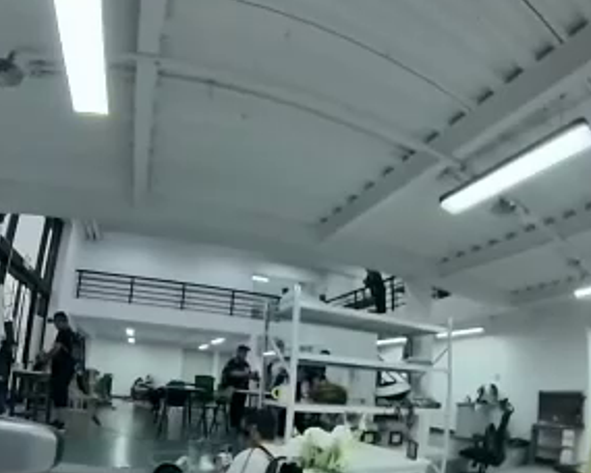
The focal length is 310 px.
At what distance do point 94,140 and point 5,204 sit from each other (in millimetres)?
1220

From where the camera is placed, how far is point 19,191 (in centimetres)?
230.0

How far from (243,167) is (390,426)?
109.31 inches

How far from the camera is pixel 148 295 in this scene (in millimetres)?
4069

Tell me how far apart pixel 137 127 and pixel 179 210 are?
114.5cm

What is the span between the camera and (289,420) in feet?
7.006

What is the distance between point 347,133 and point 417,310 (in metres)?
2.596

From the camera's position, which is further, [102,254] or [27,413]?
[102,254]

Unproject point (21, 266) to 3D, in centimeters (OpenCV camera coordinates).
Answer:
(-412.5, 17.2, 364.5)

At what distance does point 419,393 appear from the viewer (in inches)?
128.73

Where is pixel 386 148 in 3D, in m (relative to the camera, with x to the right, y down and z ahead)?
(0.700, -0.680, 2.564)

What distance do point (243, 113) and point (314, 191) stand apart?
1089mm

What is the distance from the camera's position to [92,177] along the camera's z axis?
2.486 meters

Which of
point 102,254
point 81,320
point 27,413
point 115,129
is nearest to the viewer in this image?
point 115,129

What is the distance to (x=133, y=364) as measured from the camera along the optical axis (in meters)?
3.727

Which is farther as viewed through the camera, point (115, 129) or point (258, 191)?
point (258, 191)

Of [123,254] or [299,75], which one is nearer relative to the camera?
[299,75]

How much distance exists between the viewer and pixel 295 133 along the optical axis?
7.898 ft

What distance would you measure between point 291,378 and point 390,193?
5.574ft

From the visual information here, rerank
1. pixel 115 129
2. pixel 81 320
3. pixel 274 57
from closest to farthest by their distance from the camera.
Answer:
pixel 274 57 → pixel 115 129 → pixel 81 320

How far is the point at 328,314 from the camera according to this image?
275.5 cm

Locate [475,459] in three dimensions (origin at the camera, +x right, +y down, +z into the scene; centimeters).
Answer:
(265.7, 267.2, 345.6)

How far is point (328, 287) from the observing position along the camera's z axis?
503.2 centimetres
